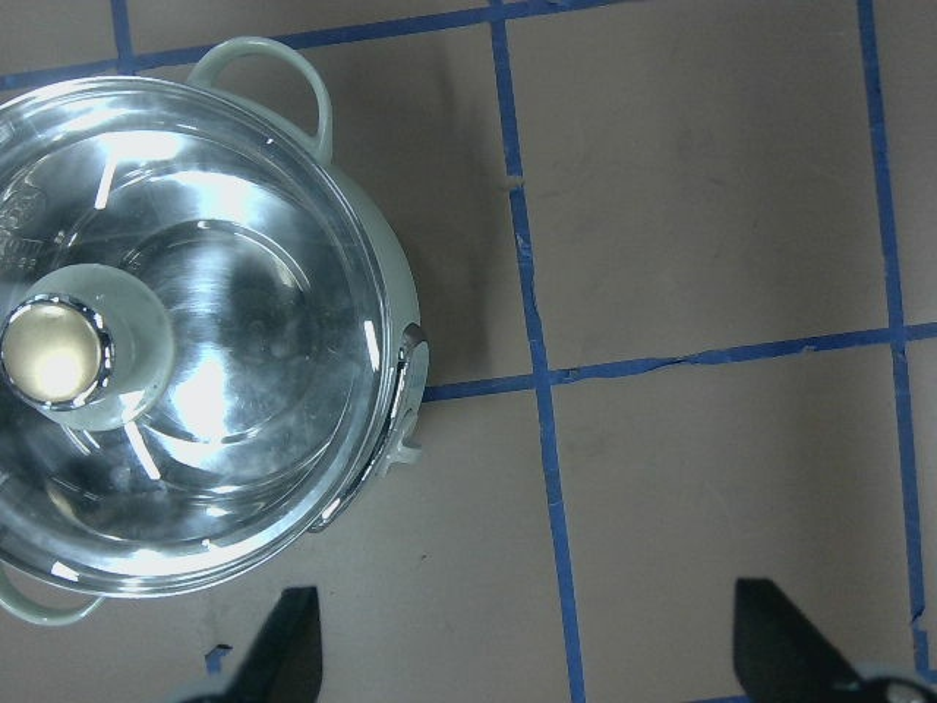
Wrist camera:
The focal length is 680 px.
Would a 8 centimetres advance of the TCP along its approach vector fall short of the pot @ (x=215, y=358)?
yes
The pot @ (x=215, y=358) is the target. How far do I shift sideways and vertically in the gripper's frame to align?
It's 5.7 inches to the left and 1.3 inches up in the gripper's frame.
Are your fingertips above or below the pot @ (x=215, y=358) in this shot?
The fingertips appear below the pot @ (x=215, y=358) in the shot.
